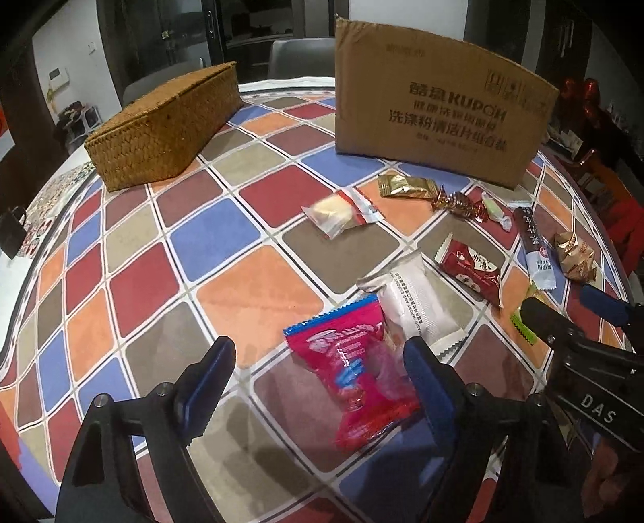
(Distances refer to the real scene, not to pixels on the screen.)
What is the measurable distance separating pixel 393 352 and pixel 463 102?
225mm

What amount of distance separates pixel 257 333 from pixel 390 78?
0.231 meters

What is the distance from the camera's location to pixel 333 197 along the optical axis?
19.4cm

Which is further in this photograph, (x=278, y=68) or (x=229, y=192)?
(x=278, y=68)

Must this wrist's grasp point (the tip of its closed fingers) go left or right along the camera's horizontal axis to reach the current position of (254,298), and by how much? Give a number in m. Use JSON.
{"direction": "left", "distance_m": 0.043}

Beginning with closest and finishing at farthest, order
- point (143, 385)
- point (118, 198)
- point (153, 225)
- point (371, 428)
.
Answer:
point (371, 428) < point (143, 385) < point (153, 225) < point (118, 198)

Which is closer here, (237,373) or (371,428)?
(371,428)

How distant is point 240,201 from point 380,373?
0.183m

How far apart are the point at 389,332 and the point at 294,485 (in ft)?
0.340

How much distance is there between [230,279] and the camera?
16.7cm

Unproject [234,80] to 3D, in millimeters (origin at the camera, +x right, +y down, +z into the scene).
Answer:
(-146, -335, 313)

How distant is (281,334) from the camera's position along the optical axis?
14.5 centimetres

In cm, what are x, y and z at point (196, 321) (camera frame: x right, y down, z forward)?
(-8.2, 3.2, 15.0)

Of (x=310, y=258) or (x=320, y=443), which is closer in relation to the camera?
(x=320, y=443)

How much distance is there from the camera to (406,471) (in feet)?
0.323

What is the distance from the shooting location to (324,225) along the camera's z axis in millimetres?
180

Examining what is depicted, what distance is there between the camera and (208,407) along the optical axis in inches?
3.02

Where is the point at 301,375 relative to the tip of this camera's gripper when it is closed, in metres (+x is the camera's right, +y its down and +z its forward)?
(-0.010, 0.023, 0.001)

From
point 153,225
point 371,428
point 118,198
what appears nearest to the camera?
point 371,428

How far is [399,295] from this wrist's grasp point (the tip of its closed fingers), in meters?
0.050

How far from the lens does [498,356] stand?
0.426 ft

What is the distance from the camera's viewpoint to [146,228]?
0.658 ft

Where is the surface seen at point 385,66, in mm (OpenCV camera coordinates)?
(57, -178, 152)

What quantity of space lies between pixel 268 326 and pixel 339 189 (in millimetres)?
137

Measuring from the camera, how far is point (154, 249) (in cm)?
18.5

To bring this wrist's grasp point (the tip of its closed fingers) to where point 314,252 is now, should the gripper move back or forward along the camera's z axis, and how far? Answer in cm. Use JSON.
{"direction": "forward", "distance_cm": 4.7}
